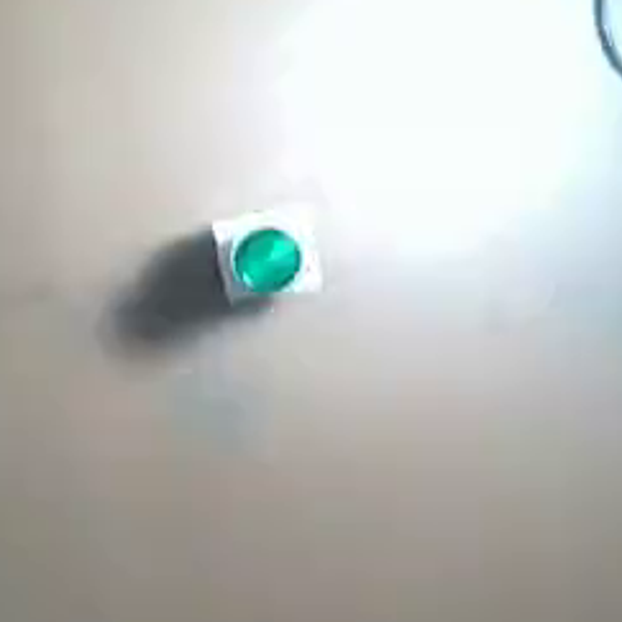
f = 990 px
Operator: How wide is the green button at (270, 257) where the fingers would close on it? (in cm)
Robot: It measures about 2.3 centimeters.
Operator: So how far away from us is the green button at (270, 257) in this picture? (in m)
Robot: Approximately 0.342 meters.
